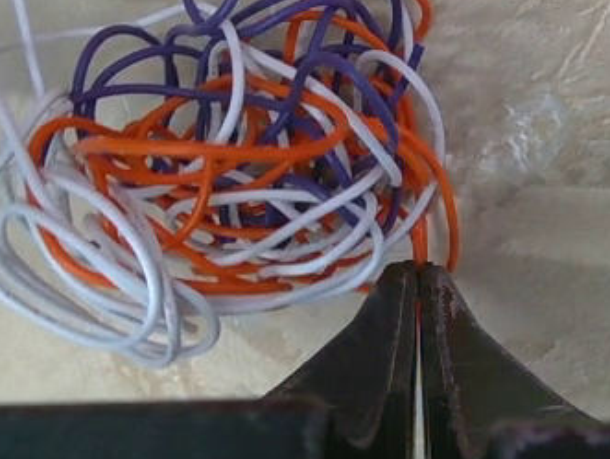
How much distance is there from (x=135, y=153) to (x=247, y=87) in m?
0.023

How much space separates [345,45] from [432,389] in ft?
0.257

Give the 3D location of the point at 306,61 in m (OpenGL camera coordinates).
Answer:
(0.001, 0.030, -0.132)

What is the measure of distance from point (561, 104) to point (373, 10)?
0.043m

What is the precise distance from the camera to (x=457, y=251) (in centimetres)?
15.5

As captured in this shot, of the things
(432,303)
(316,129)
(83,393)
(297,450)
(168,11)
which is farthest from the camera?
(83,393)

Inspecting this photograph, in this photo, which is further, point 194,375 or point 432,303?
point 194,375

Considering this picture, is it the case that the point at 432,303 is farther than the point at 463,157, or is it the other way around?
the point at 463,157

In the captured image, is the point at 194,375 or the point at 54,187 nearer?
the point at 54,187

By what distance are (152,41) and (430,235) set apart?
2.93 inches

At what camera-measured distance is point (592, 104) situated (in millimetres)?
135

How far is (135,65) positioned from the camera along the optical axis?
178 millimetres

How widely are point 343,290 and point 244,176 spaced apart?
0.095 ft

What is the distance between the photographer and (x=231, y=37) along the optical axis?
139 millimetres

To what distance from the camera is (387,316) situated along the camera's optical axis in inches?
4.36

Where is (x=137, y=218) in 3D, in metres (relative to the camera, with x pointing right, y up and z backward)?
(-0.030, 0.002, -0.137)

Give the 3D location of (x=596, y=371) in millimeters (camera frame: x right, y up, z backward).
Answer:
(63, -31, -152)

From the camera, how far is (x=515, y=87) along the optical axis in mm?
141

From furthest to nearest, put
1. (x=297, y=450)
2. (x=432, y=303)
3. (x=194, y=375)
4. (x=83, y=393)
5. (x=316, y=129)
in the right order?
(x=83, y=393) → (x=194, y=375) → (x=316, y=129) → (x=432, y=303) → (x=297, y=450)

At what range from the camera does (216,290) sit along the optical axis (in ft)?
0.478

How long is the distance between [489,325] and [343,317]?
0.036 meters

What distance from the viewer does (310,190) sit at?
0.444ft

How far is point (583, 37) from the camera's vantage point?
132 mm
